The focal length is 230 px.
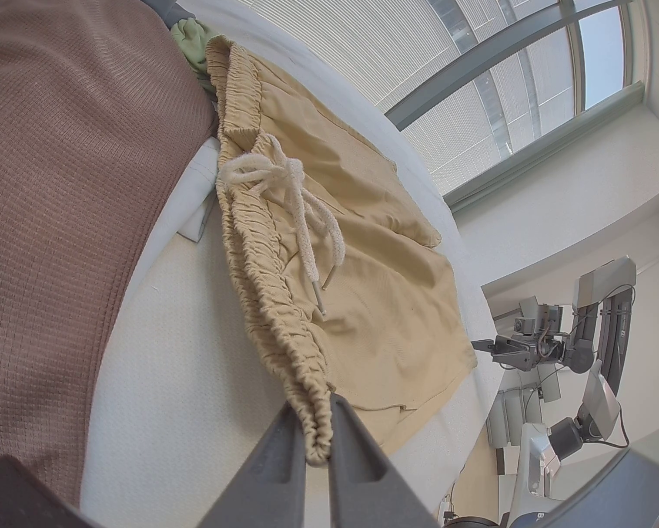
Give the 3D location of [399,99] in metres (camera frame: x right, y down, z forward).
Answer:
(0.467, -1.066, 1.262)

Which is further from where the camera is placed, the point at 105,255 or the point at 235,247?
the point at 235,247

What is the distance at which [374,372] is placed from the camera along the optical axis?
174 mm

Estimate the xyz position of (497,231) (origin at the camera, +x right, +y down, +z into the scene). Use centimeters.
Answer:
(146.9, -30.3, 171.8)

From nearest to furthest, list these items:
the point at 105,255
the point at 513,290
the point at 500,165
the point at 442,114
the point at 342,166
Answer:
the point at 105,255 < the point at 342,166 < the point at 442,114 < the point at 500,165 < the point at 513,290

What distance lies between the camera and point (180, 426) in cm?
7.0

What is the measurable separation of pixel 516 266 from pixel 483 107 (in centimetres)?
125.5

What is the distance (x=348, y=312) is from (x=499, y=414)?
8.460 ft

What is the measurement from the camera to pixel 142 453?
53mm

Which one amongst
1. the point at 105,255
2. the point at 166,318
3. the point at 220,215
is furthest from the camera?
the point at 220,215

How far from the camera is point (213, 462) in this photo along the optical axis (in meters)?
0.071

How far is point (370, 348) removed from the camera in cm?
18.2

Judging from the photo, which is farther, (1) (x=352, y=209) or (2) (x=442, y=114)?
(2) (x=442, y=114)

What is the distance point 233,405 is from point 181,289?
64 millimetres

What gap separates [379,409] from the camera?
0.160 m

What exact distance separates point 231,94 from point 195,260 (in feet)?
0.421

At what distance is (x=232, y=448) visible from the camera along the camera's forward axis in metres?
0.080

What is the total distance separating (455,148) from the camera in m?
1.559

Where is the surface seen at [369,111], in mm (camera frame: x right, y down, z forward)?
(162, -591, 783)

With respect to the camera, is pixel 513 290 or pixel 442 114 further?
pixel 513 290

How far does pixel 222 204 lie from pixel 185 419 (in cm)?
10.9

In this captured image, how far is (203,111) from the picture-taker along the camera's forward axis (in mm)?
138

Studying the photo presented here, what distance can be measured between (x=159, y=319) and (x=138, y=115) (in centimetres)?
10.7
